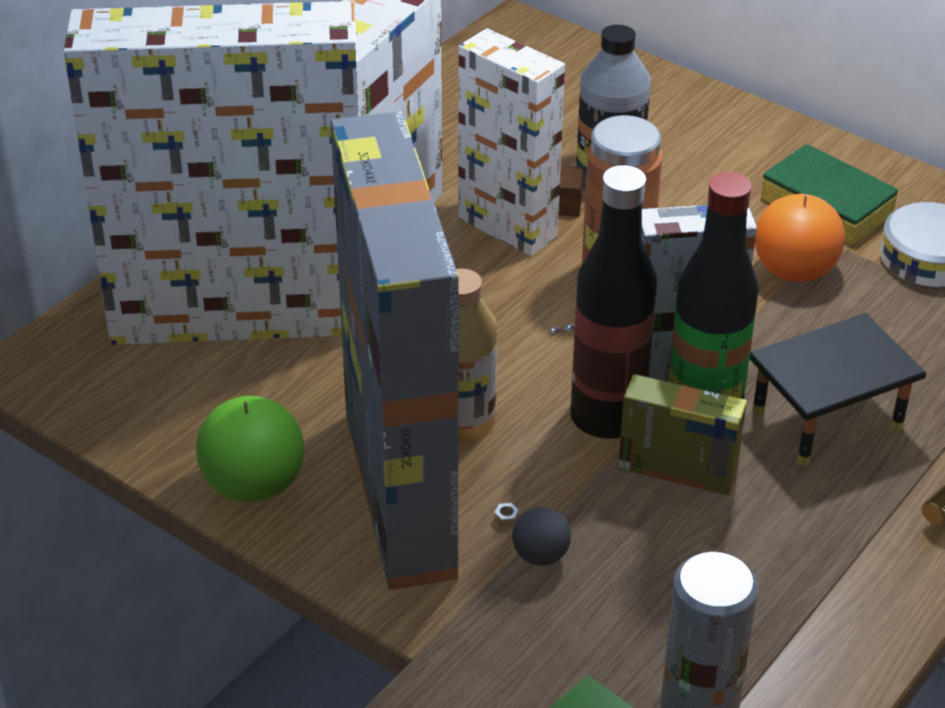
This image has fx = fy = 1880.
The picture puts the bottle at (x=717, y=297) at a depth of one hundred thirty-eight centimetres.
The distance between the lens and the box at (x=213, y=165) is one hundred forty-five centimetres.
The box at (x=213, y=165) lies at a distance from the bottle at (x=717, y=297) of about forty centimetres.
